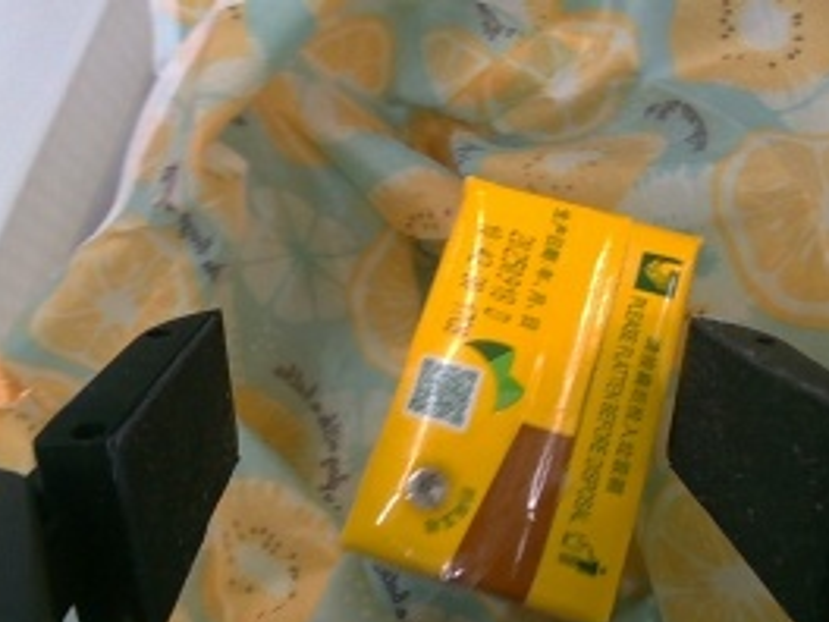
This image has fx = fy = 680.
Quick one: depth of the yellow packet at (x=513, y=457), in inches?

4.0

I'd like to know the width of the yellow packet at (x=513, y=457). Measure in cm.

3.8

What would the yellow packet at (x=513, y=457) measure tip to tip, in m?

0.062

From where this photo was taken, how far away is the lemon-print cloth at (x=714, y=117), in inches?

6.3

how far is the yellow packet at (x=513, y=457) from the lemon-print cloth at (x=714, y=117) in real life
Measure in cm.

11.0

